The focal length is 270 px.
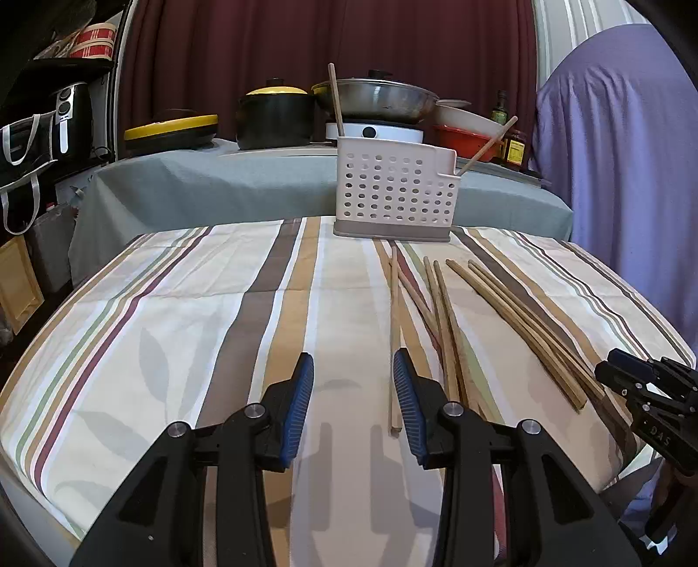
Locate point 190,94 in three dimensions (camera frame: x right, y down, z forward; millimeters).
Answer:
(-652, -804, 703)

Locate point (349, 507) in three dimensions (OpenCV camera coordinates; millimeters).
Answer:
(-1, 105, 99)

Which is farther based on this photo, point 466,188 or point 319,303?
point 466,188

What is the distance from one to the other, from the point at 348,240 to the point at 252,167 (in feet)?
0.973

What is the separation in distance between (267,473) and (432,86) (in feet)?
3.954

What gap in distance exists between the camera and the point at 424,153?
322mm

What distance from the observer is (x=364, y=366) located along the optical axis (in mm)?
182

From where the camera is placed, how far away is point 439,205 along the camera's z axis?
37.0 cm

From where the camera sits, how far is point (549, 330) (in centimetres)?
21.7

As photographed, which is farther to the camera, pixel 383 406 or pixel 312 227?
pixel 312 227

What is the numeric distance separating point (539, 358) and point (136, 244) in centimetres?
59.0

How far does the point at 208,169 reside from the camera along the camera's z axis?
0.465 meters

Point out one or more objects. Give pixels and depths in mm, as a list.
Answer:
- white holder (393, 192): 355 mm
- striped tablecloth (175, 305): 218 mm
- single pale chopstick (394, 340): 205 mm
- loose chopsticks (441, 314): 229 mm

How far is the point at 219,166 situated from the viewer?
1.556 feet

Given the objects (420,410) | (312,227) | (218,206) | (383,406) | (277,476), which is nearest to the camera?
(420,410)

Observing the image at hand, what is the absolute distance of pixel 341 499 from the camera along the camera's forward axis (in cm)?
10.3

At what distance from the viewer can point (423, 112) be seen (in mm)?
522

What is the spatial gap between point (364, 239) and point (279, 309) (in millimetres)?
200
